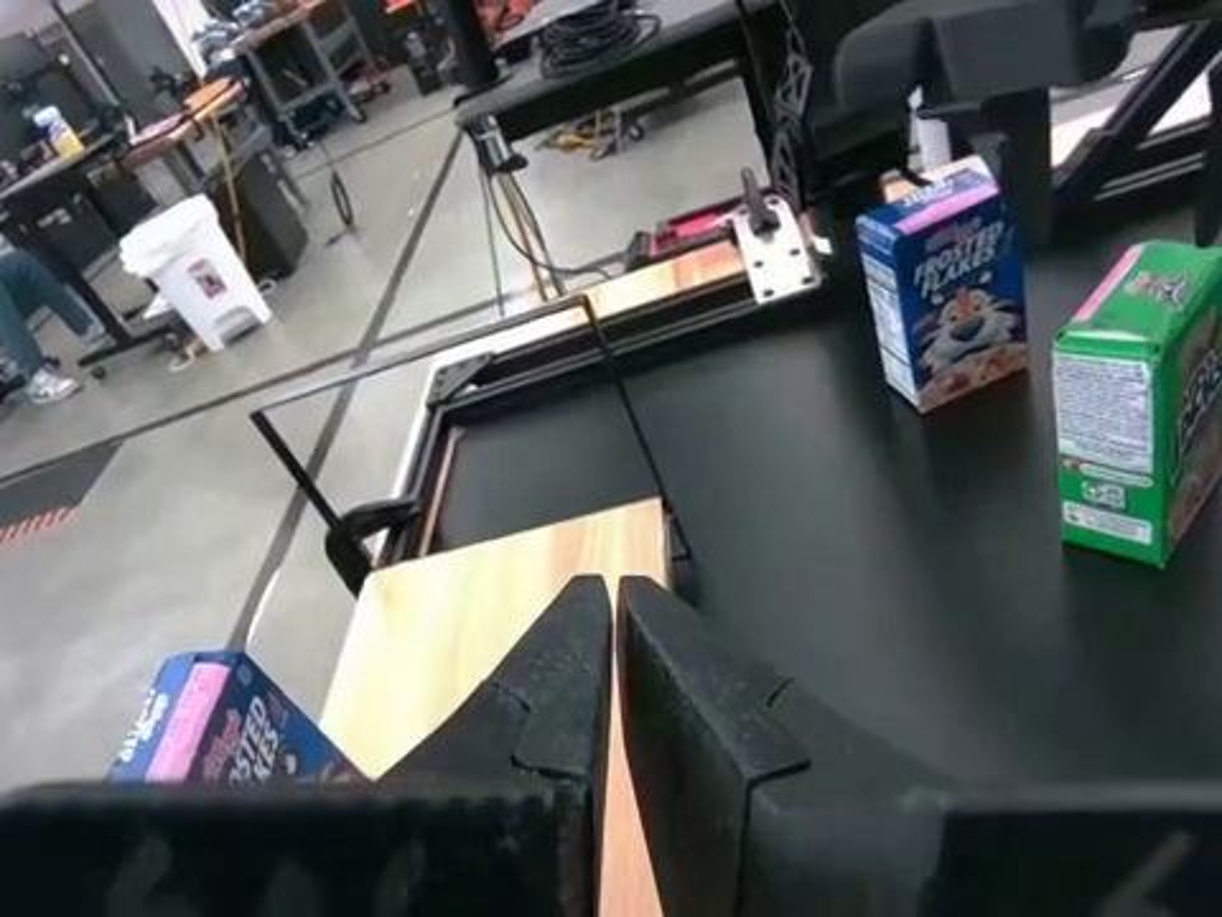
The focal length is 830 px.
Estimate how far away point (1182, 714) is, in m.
0.32
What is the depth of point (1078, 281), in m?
0.54
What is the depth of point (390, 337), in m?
3.19
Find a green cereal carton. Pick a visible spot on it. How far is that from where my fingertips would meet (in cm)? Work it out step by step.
Where the fingertips would meet: pixel (613, 610), depth ≈ 11.0 cm
Green cereal carton: pixel (1144, 342), depth ≈ 30.8 cm
Ahead = object depth - fingertip depth = 30.8 - 11.0 = 19.8 cm
Right of the fingertips ≈ 21.9 cm
Down from the fingertips ≈ -6.6 cm
Total distance = √(ahead² + right² + down²) = √(19.8² + 21.9² + (-6.6)²) = 30.3 cm
